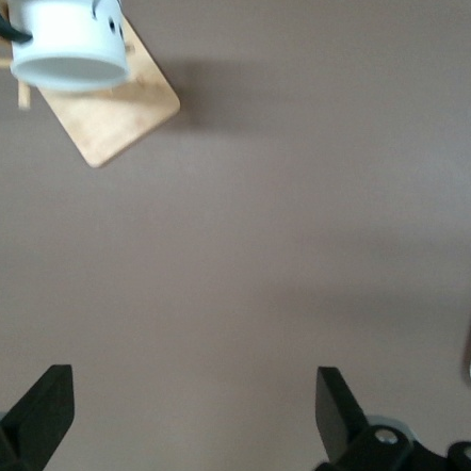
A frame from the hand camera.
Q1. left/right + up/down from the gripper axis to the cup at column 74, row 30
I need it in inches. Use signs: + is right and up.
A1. [-3.9, 7.9]

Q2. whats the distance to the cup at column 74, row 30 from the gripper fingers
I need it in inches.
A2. 10.8

